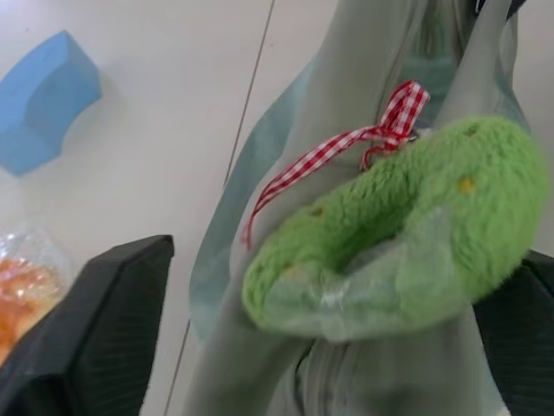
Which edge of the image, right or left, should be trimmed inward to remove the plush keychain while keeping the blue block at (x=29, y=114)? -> Right
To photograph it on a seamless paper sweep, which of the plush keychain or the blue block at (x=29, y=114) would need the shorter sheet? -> The plush keychain
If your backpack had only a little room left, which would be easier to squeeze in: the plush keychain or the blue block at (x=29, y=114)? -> The plush keychain
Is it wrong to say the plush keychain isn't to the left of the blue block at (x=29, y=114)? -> No
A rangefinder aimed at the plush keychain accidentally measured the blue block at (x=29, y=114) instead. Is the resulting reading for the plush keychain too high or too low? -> Too high
